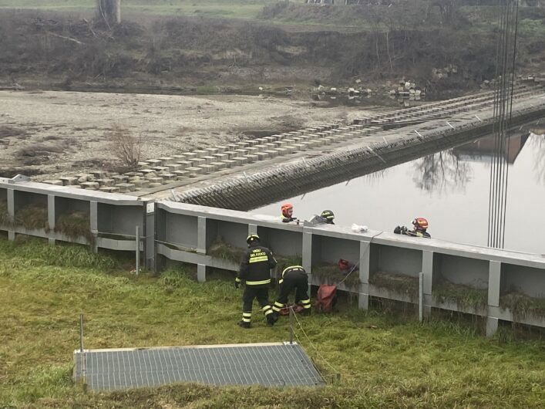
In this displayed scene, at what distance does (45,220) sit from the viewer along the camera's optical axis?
15219 mm

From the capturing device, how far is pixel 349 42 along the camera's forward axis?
6341 centimetres

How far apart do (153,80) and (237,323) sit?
46719mm

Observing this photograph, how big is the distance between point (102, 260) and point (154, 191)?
638 centimetres

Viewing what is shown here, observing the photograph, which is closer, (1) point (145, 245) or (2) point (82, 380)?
(2) point (82, 380)

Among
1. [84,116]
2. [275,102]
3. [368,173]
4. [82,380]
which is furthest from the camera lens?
[275,102]

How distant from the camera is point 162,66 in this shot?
59.3 m

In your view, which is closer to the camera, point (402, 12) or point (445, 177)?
point (445, 177)

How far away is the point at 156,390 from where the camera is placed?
26.8 ft

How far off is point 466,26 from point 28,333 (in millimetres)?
61163

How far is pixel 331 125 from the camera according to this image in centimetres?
3488

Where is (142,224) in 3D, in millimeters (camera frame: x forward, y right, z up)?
(14383, -2096, -331)

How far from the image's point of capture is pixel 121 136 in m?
27.6

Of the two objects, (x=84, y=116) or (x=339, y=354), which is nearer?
(x=339, y=354)

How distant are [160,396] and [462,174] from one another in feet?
75.5

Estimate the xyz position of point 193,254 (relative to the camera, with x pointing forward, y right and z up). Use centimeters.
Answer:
(1375, -122, -77)

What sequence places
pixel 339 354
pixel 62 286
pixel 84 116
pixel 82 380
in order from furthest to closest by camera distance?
pixel 84 116 → pixel 62 286 → pixel 339 354 → pixel 82 380

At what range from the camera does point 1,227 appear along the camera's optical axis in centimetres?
1561

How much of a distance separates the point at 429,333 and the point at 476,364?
1213 mm

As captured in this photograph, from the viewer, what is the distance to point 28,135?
30625mm

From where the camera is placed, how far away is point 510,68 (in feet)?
181

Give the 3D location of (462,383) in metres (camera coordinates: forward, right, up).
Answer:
(8.67, 1.85, -1.75)

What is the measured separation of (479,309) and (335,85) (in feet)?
152
